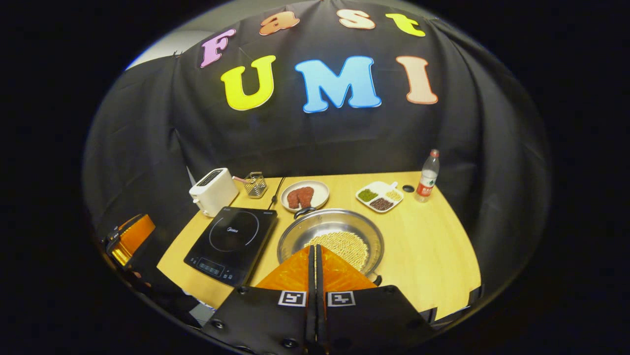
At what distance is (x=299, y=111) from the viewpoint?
0.661 meters

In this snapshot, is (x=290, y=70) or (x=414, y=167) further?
(x=414, y=167)

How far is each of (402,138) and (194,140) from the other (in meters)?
1.193

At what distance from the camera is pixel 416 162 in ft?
2.334

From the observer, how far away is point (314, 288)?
76 mm

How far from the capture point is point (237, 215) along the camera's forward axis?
52.8 cm

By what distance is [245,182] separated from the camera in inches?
26.40

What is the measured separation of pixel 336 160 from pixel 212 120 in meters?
0.769

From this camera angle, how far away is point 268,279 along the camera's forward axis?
0.082 metres

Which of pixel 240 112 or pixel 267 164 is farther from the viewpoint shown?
pixel 267 164

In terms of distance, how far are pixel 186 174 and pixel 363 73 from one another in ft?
4.095

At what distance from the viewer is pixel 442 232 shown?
1.225 ft

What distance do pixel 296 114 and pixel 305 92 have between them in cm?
12.2

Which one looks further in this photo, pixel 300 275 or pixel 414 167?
pixel 414 167

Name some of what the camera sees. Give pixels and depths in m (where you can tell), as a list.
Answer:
- black induction cooktop (231, 239): 0.422 m
- steel pot (320, 228): 0.477 m
- bottle (428, 176): 0.458 m
- small wire basket (255, 185)
- white toaster (212, 191): 0.582 m

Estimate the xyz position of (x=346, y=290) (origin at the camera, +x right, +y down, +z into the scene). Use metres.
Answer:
(0.018, 0.074, 0.073)

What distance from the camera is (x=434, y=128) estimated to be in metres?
0.596

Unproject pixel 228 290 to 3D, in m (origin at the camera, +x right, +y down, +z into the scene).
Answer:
(-0.249, 0.348, 0.292)
